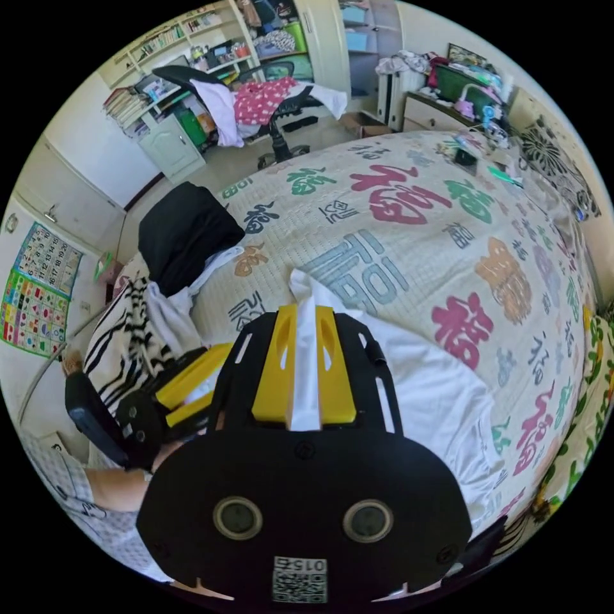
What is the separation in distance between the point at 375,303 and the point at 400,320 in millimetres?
47

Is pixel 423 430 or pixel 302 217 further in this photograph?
pixel 302 217

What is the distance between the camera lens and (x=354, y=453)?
0.04m

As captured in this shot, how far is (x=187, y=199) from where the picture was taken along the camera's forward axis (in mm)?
252

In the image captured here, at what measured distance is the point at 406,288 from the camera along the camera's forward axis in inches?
10.54

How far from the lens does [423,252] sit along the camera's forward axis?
10.80 inches

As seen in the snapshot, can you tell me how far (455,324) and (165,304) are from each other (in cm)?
48.7

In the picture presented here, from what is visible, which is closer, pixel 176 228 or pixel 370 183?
pixel 176 228

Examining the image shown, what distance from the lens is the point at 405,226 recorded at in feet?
0.97

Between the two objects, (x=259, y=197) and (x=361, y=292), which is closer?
(x=361, y=292)

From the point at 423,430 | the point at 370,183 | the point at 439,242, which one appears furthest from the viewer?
the point at 370,183

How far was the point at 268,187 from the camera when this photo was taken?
37.5 cm

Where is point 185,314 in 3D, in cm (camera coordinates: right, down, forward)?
(-20.5, 0.3, 26.1)

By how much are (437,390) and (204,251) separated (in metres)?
0.44

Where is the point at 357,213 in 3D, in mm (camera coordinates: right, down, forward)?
(97, -195, 318)

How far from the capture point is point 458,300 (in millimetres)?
249

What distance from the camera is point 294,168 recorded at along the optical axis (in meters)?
0.39

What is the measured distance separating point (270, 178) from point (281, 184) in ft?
0.15

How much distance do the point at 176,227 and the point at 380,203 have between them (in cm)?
38.8

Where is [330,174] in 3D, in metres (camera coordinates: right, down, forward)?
(0.057, -0.340, 0.365)

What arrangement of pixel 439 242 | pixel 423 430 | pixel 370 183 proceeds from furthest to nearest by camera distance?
pixel 370 183, pixel 439 242, pixel 423 430

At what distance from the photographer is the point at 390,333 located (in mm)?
249

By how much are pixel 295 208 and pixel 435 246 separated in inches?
11.30
